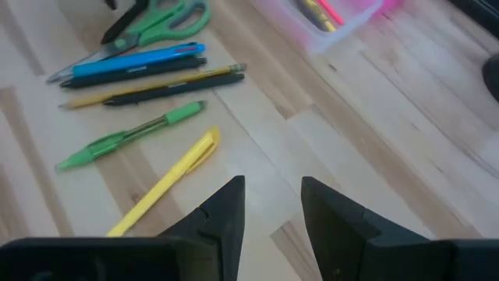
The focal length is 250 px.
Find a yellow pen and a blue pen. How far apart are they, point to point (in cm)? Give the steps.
Yellow pen: pixel (201, 151), depth ≈ 23.3 cm
Blue pen: pixel (144, 58), depth ≈ 26.4 cm
Offset in the image plane ≈ 11.6 cm
Depth offset = 26.4 - 23.3 = 3.1 cm
Distance = √(offset in the image plane² + depth offset²) = √(11.6² + 3.1²) = 12.0 cm
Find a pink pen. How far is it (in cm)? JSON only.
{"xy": [333, 15], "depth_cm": 34.7}
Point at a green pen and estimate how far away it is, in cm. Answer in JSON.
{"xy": [106, 144], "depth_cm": 22.1}
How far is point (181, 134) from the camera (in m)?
0.245
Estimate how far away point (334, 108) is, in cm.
29.0
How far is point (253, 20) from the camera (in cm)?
33.0
